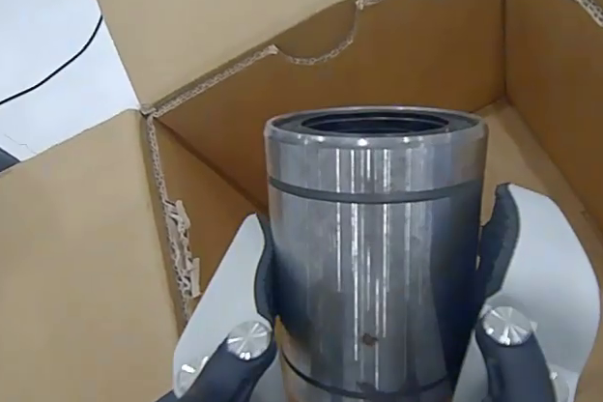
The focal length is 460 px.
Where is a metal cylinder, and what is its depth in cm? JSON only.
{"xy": [377, 173], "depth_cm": 9.2}
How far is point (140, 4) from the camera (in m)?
0.262
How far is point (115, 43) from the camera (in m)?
0.262
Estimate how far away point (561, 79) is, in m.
0.255
